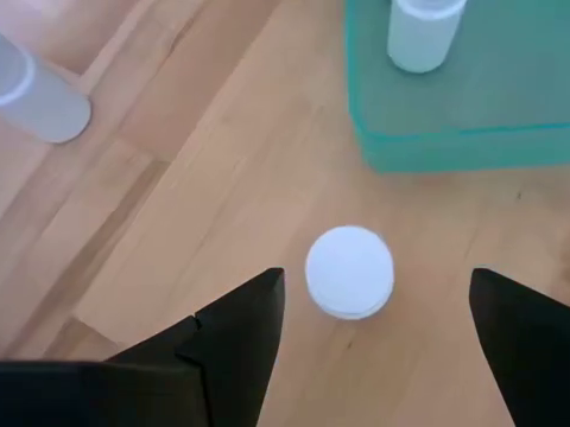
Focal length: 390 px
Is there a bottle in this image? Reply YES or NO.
YES
